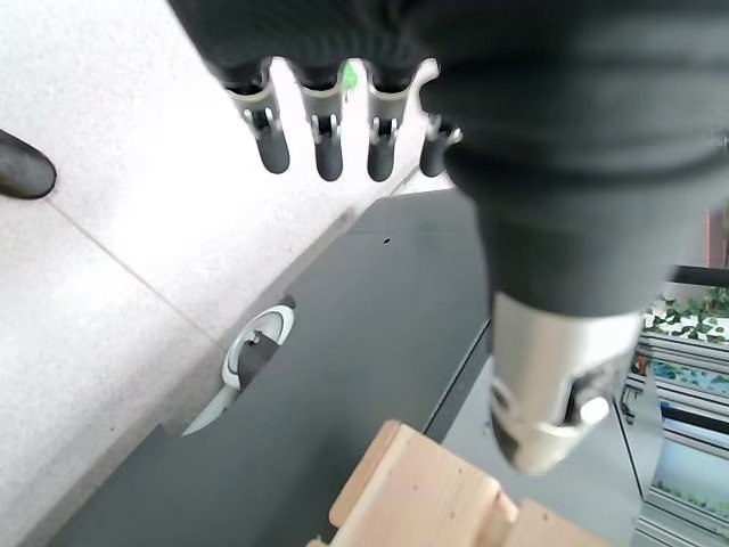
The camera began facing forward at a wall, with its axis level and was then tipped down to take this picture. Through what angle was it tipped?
roughly 54 degrees
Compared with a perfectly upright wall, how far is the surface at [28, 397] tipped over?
roughly 90 degrees
